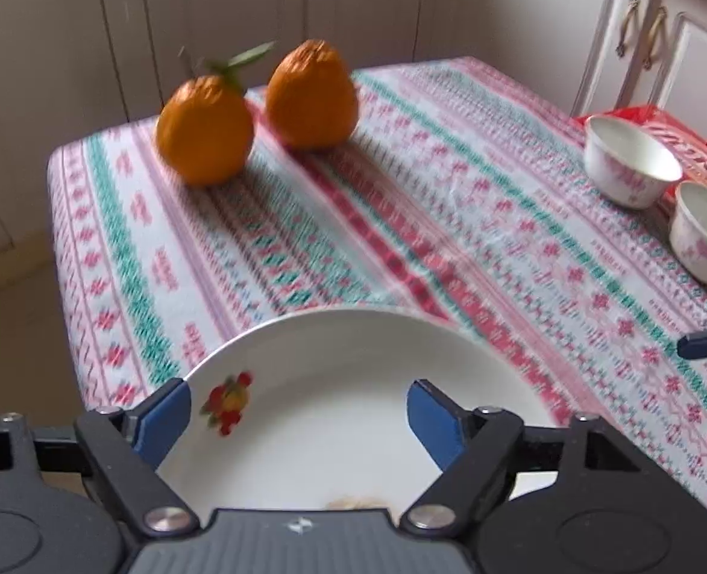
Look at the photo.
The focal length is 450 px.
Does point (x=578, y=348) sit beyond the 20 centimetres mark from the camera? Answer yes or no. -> Yes
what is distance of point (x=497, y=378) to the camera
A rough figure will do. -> 20 centimetres
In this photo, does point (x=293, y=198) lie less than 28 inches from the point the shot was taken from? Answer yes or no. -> Yes
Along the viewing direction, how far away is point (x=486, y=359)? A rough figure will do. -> 20 centimetres
